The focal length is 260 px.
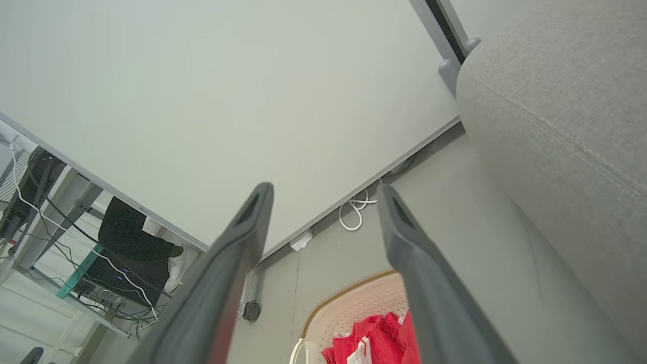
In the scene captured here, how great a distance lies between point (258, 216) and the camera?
9.0 cm

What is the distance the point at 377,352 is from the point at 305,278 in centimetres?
45.3

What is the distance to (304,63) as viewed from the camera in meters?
0.642

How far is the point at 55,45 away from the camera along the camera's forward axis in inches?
22.91

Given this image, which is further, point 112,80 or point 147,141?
point 147,141

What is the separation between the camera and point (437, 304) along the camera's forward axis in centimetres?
6.1

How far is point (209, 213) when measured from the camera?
0.885 m

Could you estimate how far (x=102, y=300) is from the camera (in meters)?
1.584

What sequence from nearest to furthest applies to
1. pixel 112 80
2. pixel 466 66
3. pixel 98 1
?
pixel 466 66
pixel 98 1
pixel 112 80

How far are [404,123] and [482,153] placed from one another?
0.341 m

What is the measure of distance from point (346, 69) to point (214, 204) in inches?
23.33

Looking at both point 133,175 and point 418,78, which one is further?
point 133,175

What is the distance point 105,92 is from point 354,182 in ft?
2.389

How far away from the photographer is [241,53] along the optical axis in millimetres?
621

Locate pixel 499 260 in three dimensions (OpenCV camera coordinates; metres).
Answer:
(0.354, 0.158, 0.513)

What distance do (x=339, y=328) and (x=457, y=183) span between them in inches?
18.69

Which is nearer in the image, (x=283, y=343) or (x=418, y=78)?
(x=418, y=78)

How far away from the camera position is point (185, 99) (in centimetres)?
67.4

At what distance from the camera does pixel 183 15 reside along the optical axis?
570mm

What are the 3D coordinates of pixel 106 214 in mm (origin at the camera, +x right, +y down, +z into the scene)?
(-1259, 186, 1489)

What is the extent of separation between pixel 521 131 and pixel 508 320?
362 millimetres

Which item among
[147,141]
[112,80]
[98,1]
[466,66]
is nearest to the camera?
[466,66]

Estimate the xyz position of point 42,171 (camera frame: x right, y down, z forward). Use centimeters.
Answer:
(-105.5, -4.0, 93.9)
